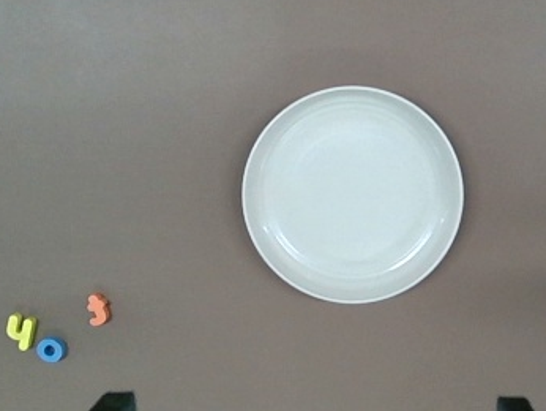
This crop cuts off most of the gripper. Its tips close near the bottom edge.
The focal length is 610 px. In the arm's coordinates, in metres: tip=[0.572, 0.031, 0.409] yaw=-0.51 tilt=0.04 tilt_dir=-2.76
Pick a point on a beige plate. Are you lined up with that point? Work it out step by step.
Beige plate: pixel (354, 193)
Spot straight below the gripper: (356, 188)
Offset right in the image ~ -0.002 m
Offset up in the image ~ -0.005 m
Image right, in the arm's axes = (cos(yaw), sin(yaw)) = (cos(-0.51), sin(-0.51)) = (0.873, -0.488)
Image up, in the arm's axes = (-sin(yaw), cos(yaw)) = (0.488, 0.873)
Move = offset right * image right + offset up * image up = -0.002 * (0.873, -0.488) + (-0.005) * (0.488, 0.873) = (-0.004, -0.003) m
Goal = tip + move = (0.572, 0.031) + (-0.004, -0.003) = (0.568, 0.028) m
Distance to move = sqrt((-0.004)**2 + (-0.003)**2) = 0.005 m
Lined up (within 0.02 m)? 0.005 < 0.02, so yes
